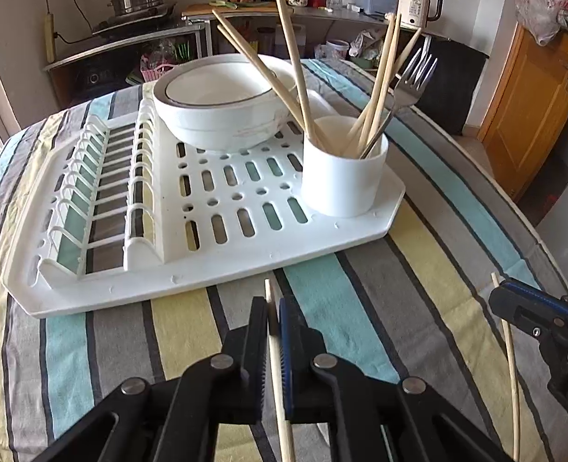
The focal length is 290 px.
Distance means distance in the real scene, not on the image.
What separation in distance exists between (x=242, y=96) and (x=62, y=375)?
1.060ft

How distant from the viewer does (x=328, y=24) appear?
4.265 ft

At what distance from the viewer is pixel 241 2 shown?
3.000 feet

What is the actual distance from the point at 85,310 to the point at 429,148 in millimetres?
421

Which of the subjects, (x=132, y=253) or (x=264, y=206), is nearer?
(x=132, y=253)

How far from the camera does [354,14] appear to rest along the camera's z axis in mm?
1018

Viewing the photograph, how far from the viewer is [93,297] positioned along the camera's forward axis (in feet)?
0.576

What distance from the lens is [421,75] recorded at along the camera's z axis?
0.194 metres

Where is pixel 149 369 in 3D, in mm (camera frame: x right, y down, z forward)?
(-89, 93, 161)

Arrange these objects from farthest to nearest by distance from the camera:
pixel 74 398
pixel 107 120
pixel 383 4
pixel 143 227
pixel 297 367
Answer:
1. pixel 383 4
2. pixel 107 120
3. pixel 143 227
4. pixel 74 398
5. pixel 297 367

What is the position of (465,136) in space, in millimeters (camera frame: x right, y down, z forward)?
(1373, -709, 1766)

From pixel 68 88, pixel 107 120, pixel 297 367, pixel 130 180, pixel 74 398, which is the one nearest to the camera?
pixel 297 367

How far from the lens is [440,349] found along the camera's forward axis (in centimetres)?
18.0

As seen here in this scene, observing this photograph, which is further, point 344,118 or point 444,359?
point 344,118

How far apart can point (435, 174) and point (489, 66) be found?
1.901 meters

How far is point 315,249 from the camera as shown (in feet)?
0.688

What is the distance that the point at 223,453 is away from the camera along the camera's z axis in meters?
0.132

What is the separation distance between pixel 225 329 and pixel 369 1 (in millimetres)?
1544

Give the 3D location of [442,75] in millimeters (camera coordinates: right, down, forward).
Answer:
(1013, -970, 1413)

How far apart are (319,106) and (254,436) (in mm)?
370

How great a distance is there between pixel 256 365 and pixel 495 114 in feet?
7.489

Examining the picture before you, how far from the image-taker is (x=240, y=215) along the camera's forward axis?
0.243 m

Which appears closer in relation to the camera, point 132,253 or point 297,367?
point 297,367
